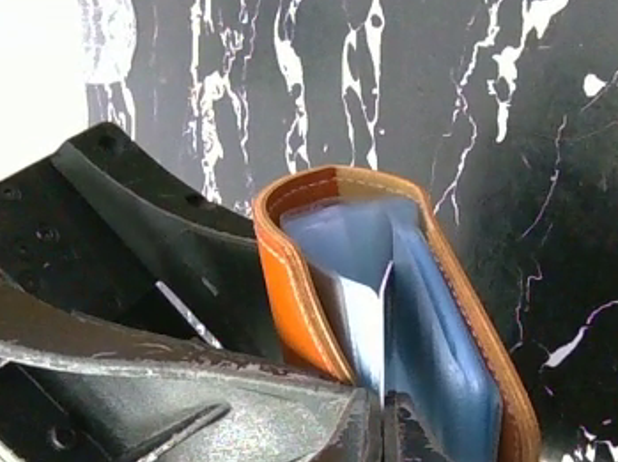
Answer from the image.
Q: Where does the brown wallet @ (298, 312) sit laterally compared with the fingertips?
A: 2 centimetres to the left, roughly.
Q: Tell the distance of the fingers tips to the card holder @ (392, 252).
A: 4 centimetres away.
